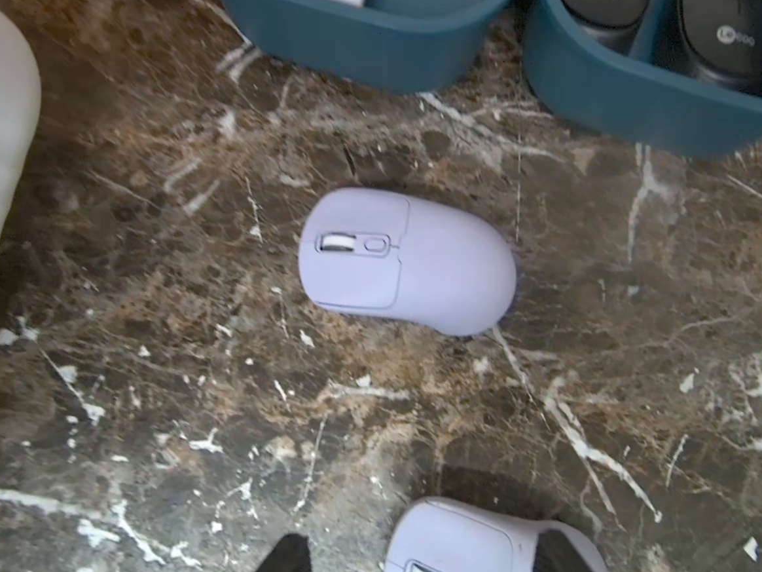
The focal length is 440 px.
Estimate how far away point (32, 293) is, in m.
0.221
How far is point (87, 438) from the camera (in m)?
0.214
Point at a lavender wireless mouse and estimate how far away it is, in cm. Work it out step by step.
Position in the image: (395, 256)
Opposite edges: (300, 239), (515, 283)
Size in pixels = sqrt((515 - 300)**2 + (283 - 239)**2) = 219 px
Physical size ~ 10.8 cm
Depth = focal length * physical size / size in pixels = 440 * 10.8 / 219 = 21.7 cm
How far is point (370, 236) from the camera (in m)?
0.204
